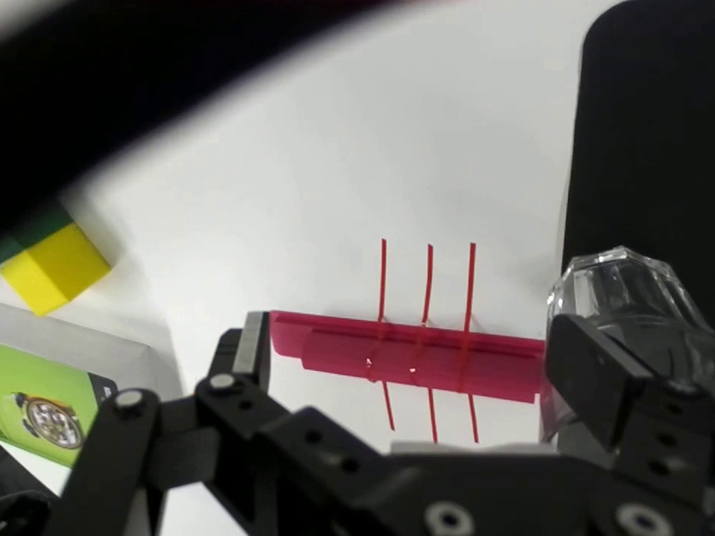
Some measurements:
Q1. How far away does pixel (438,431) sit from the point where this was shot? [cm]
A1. 39.1

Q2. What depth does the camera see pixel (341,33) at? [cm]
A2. 26.2

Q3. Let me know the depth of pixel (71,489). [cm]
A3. 7.9

